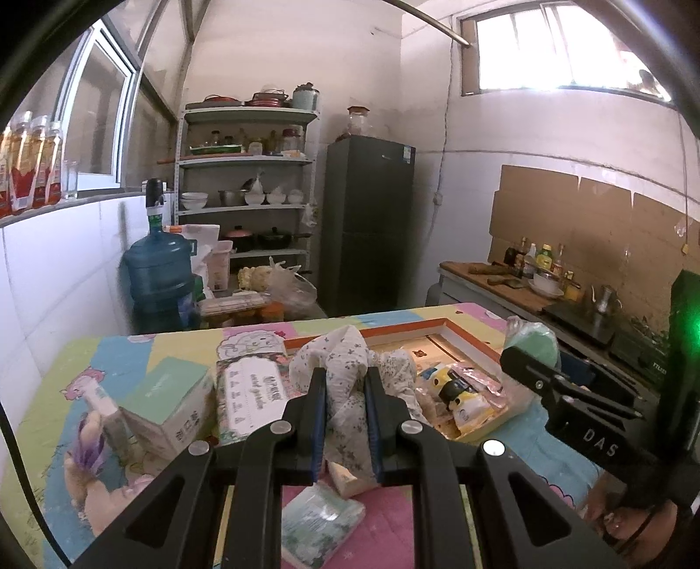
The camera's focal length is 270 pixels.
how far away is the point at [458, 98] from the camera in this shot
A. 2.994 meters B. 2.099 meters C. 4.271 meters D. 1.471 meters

D. 1.471 meters

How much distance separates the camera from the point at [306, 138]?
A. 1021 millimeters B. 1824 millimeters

B. 1824 millimeters

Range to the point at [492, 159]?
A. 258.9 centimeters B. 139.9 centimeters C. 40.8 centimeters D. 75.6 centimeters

B. 139.9 centimeters

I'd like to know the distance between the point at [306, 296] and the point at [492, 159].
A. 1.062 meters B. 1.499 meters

B. 1.499 meters

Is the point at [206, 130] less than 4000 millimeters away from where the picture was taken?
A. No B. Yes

B. Yes

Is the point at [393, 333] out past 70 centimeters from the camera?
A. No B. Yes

A. No

